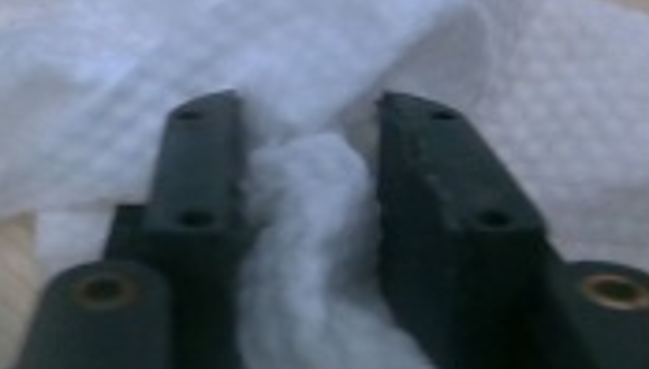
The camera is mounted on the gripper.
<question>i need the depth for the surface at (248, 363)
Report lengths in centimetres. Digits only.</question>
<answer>8.5</answer>
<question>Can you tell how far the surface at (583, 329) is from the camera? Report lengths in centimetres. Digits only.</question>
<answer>6.8</answer>
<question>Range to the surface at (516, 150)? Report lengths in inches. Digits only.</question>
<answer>4.0</answer>
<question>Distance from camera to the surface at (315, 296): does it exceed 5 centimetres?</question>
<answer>yep</answer>
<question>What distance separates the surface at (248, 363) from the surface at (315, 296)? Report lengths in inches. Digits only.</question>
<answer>0.4</answer>
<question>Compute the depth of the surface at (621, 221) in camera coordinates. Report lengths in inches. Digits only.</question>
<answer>4.0</answer>
